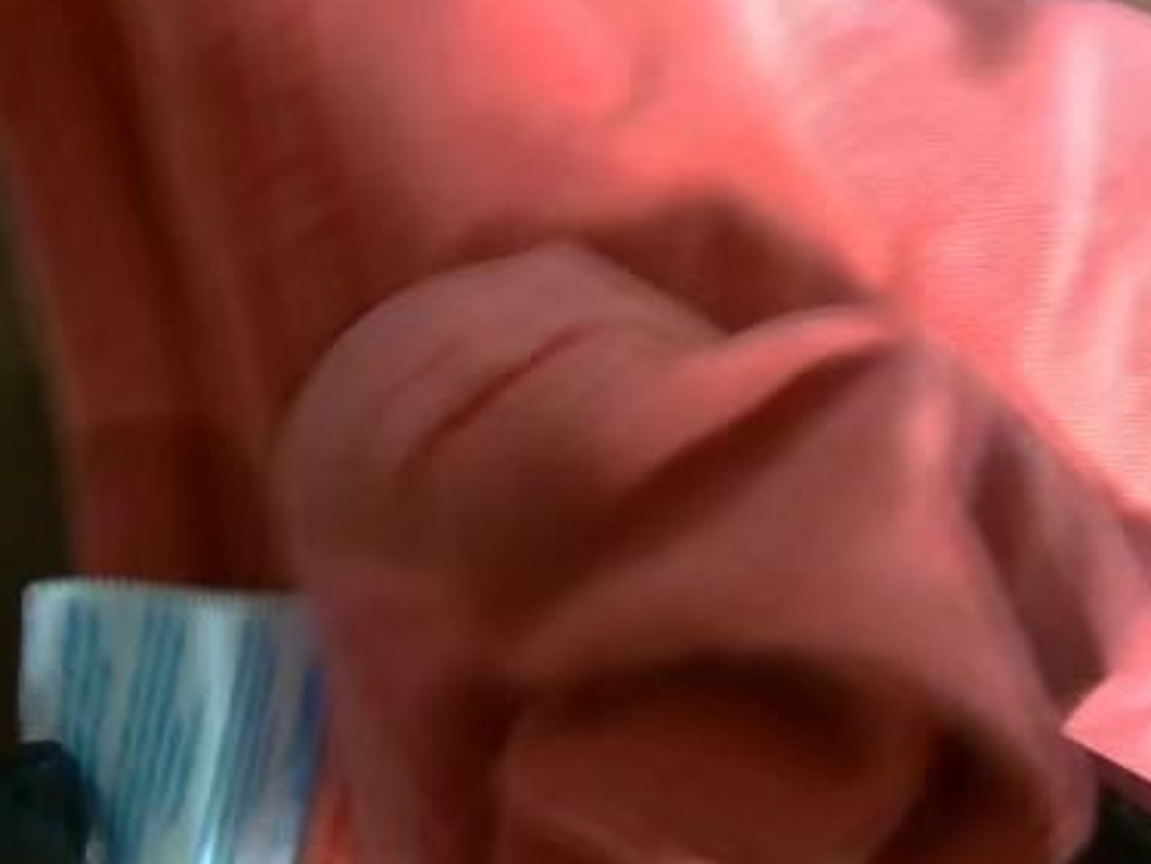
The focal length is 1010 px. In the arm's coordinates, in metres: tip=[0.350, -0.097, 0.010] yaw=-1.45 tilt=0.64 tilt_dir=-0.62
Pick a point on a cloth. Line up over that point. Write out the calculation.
Cloth: pixel (334, 91)
Going straight down, the gripper lands at: (448, 734)
Error right in the image: about -0.016 m
Error up in the image: about 0.068 m
Image right, in the arm's axes = (cos(yaw), sin(yaw)) = (cos(-1.45), sin(-1.45)) = (0.121, -0.993)
Image up, in the arm's axes = (-sin(yaw), cos(yaw)) = (0.993, 0.121)
Move = error right * image right + error up * image up = -0.016 * (0.121, -0.993) + 0.068 * (0.993, 0.121) = (0.066, 0.024) m
New position = tip + move = (0.350, -0.097) + (0.066, 0.024) = (0.416, -0.073) m
Length of the move = sqrt(0.066^2 + 0.024^2) = 0.070 m
Lined up before moving (within 0.02 m)? 0.070 >= 0.02, so no
